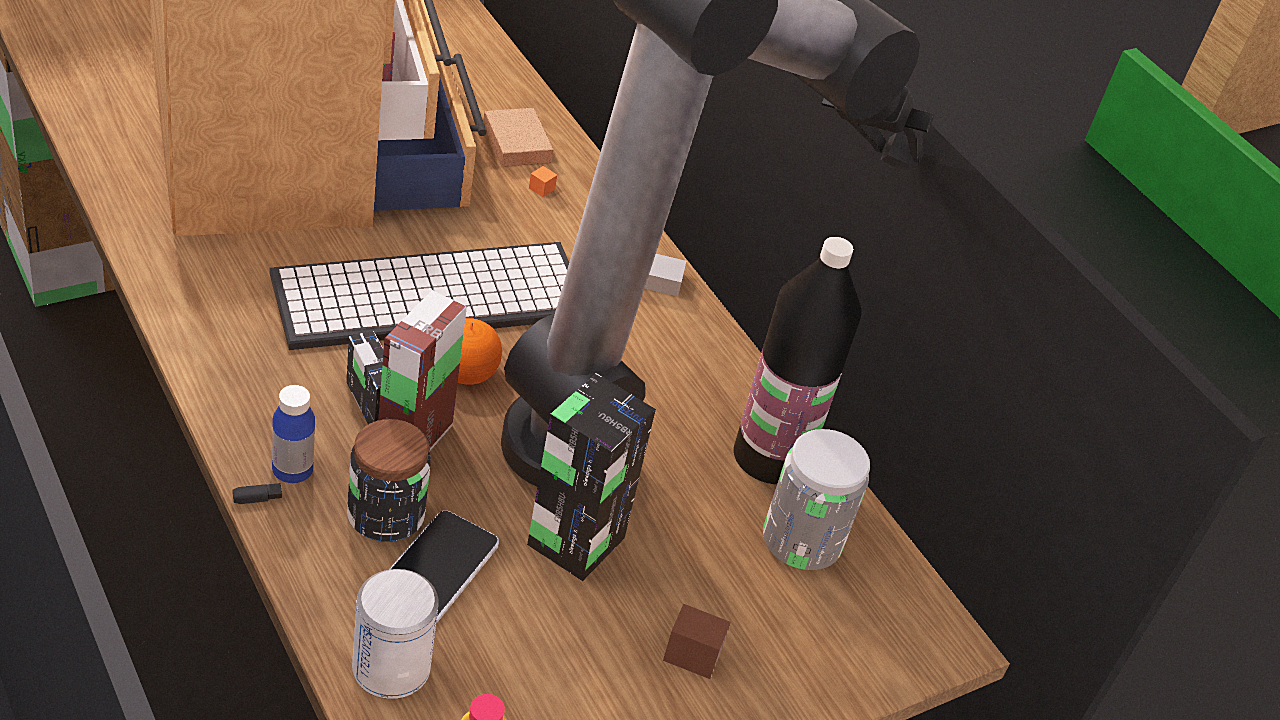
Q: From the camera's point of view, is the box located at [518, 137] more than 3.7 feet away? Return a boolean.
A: true
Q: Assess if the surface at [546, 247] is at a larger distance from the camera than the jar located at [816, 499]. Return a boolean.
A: true
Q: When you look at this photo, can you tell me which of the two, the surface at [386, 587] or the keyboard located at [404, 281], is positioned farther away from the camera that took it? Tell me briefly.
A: The keyboard located at [404, 281], I'd say.
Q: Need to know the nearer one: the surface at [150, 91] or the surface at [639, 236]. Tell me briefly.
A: the surface at [639, 236]
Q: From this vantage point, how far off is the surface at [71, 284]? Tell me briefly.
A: 9.5 feet.
